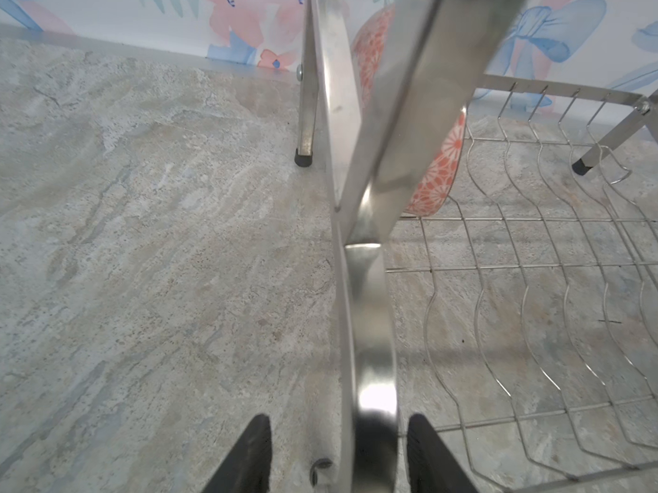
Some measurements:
**Question:** If someone looks at this photo as it is, which side, right or left, should they search for the pink-patterned bowl at 433,189?
Options: left | right
**Answer:** right

**Question:** Sorting the image centre and the dish rack at 540,272 by x ascending, which comes first, the object or the centre?
Options: the centre | the object
**Answer:** the centre

**Question:** Sliding the pink-patterned bowl at 433,189 straight sideways out of the frame, which way is the shorter trip, right or left?
Options: right | left
**Answer:** right

